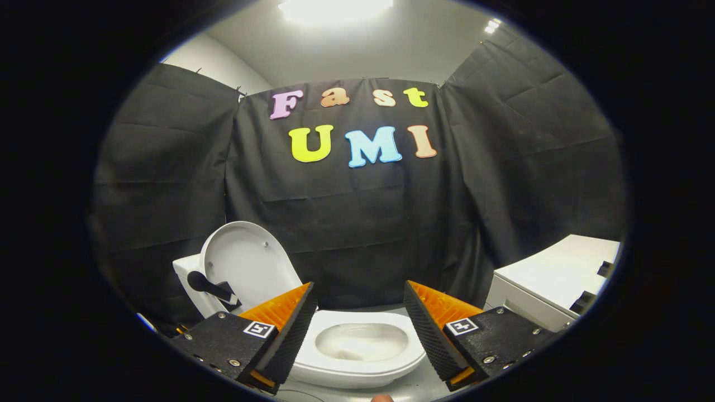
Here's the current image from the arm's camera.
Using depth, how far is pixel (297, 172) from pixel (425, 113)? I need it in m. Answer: 1.234
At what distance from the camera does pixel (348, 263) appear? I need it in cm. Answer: 119.4
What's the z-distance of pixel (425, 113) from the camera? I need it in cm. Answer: 135.5
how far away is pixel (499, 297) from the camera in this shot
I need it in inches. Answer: 13.5
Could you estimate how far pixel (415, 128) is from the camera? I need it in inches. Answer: 52.1
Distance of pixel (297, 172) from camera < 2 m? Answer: Yes.
